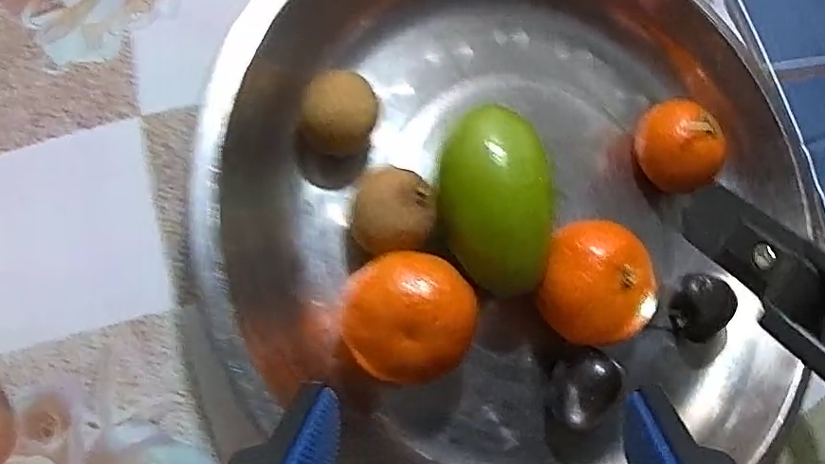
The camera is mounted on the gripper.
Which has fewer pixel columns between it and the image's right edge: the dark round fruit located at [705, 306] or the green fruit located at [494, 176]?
The dark round fruit
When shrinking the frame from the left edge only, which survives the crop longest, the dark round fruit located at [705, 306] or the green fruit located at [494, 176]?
The dark round fruit
